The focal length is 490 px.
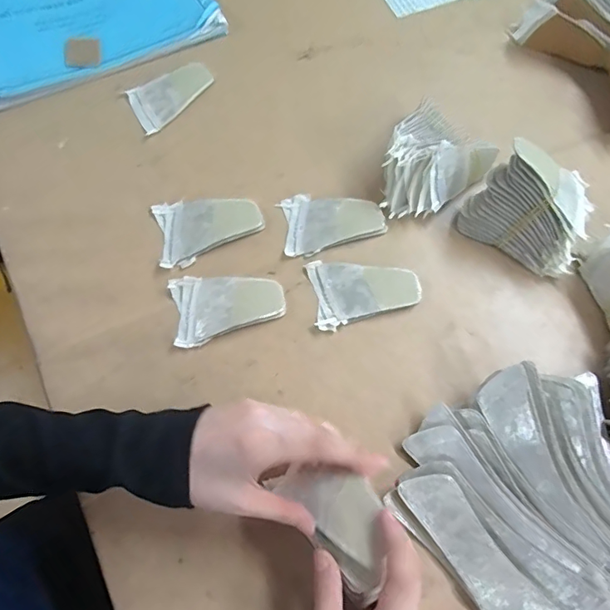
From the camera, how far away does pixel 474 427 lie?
389mm

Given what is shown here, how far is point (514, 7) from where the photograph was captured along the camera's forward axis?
0.578m

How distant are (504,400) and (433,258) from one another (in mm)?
147

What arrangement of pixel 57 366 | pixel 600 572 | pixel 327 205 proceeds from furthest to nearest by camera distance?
pixel 327 205 > pixel 57 366 > pixel 600 572

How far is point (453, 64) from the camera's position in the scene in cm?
53.8

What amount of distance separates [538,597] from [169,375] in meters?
0.321

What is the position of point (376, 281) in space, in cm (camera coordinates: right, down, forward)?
(6.3, -2.1, 43.9)

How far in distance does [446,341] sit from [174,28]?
1.416 feet

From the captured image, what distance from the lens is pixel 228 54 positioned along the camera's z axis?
0.538 m

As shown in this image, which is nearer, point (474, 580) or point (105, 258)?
point (474, 580)

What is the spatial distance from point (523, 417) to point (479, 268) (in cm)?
14.9

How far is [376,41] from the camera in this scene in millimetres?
550

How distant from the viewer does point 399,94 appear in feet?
1.725

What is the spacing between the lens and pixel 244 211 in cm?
46.3

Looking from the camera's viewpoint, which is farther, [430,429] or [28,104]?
[28,104]

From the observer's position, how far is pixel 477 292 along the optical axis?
17.79 inches

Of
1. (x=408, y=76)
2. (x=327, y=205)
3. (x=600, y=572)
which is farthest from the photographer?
(x=408, y=76)

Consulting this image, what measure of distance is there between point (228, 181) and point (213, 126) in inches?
2.69

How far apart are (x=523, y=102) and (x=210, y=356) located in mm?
422

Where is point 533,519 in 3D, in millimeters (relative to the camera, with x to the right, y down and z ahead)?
(164, 154, 354)

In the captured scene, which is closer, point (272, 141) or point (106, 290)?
point (106, 290)

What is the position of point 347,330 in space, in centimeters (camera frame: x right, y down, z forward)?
(3.7, 2.2, 43.2)

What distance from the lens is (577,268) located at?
464 millimetres
